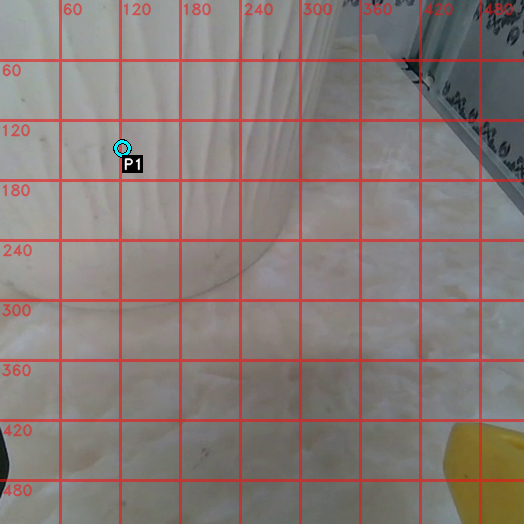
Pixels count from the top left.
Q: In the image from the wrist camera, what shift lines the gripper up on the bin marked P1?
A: The in-plane displacement between the gripper axis and the bin marked P1 amounts to 37 mm left and 44 mm up.
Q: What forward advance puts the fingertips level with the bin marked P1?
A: In the pointing direction, the distance still to close between the jaws and the bin marked P1 is 96 mm.
